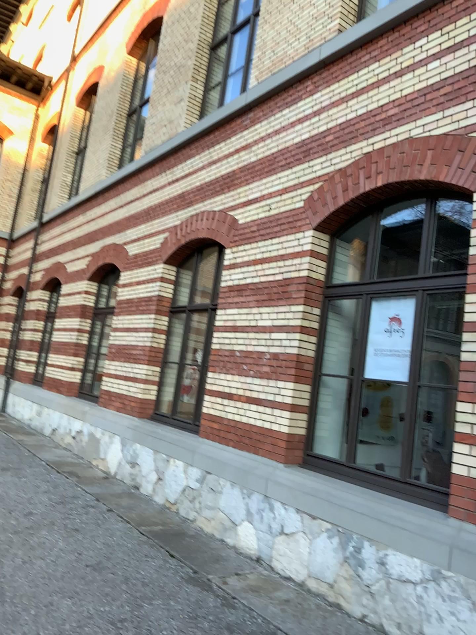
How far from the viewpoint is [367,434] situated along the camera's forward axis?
4691 mm

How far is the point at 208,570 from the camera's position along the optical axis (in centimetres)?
432

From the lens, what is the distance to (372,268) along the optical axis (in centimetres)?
493

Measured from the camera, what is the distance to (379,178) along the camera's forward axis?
4.67 meters

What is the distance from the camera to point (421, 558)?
3557 millimetres

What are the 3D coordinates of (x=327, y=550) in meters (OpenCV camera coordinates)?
(0.72, 1.91, 4.18)

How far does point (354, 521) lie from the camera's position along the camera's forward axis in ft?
13.3

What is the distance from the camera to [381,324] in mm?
4727

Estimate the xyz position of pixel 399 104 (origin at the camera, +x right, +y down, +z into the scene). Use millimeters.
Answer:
(1425, -1814, 4621)

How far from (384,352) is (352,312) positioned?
1.58 feet

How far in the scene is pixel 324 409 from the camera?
4.96 m

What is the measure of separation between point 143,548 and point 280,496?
4.27 ft

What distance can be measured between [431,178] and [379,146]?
70 cm

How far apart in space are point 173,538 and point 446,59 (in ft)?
15.9

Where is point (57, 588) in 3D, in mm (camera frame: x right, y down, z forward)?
(-1266, 1948, 3695)

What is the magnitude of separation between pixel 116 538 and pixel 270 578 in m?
1.49

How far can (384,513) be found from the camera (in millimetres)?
3865
